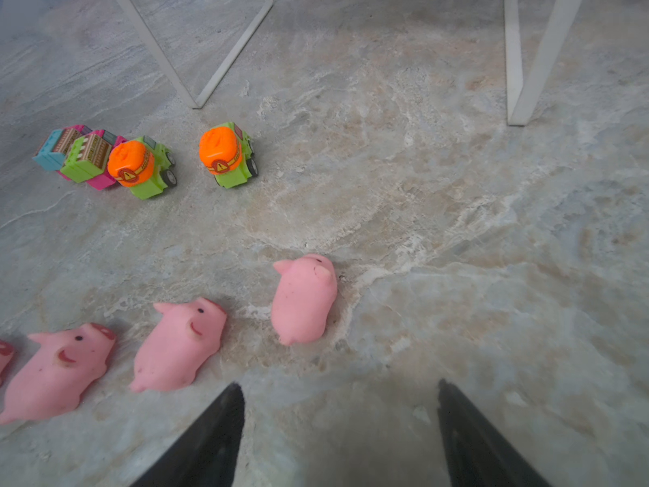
If the pink pig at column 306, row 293 and the orange-topped car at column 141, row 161 traded places, would the orange-topped car then be on the right or left of the pink pig in the photo? Answer: right
After turning this image 90 degrees to the left, is the orange-topped car in the bottom or top half? Answer: bottom
If the soft pink pig-shaped toy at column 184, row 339 were pushed to the left in the image, would it end up nearer the photo's centre? Answer: no
To crop this photo so the soft pink pig-shaped toy is cut out but the pink pig stays in, which side should be trimmed: left or right? Answer: left
Scanning the photo bottom row first and moving up, which gets encountered later, the pink pig or the orange-topped car? Answer: the orange-topped car
